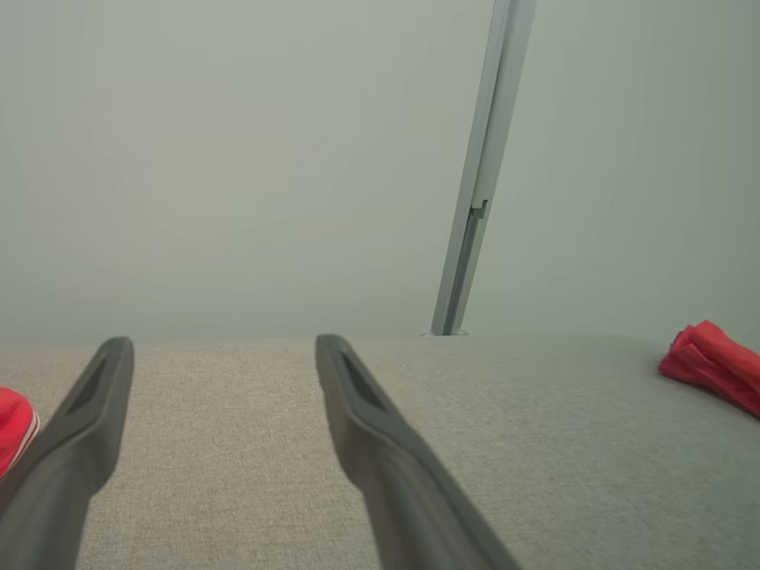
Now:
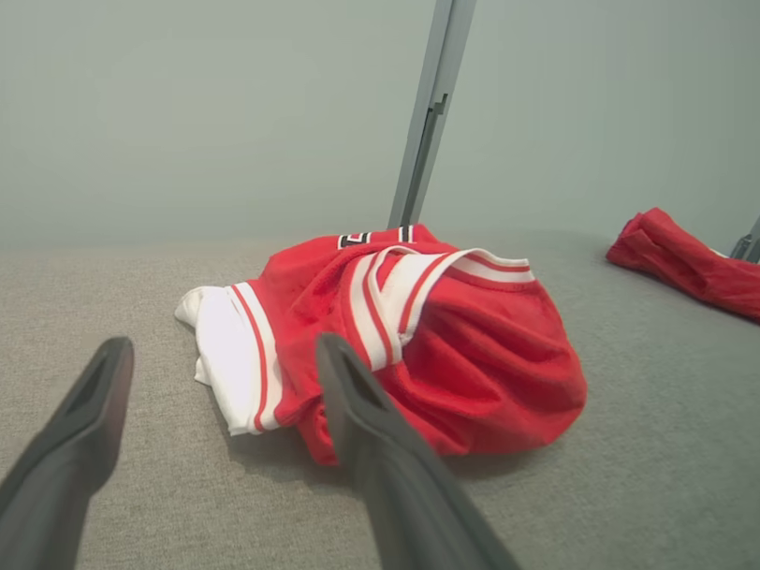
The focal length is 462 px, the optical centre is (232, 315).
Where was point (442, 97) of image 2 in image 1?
[482, 203]
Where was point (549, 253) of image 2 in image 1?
[601, 363]
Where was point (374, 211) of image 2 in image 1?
[417, 308]
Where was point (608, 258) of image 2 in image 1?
[661, 371]
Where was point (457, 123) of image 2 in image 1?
[497, 226]
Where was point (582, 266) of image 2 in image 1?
[635, 378]
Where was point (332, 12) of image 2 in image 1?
[375, 131]
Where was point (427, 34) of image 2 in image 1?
[464, 148]
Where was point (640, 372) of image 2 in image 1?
[699, 501]
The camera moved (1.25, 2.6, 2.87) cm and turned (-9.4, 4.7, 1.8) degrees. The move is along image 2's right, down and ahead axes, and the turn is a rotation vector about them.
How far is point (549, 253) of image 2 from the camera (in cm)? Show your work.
In image 1: (601, 363)
Lens distortion: too large to triangulate
Estimated depth ~ 51.2 cm
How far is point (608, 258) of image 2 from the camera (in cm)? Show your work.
In image 1: (661, 371)
Lens distortion: too large to triangulate
Estimated depth ~ 50.1 cm
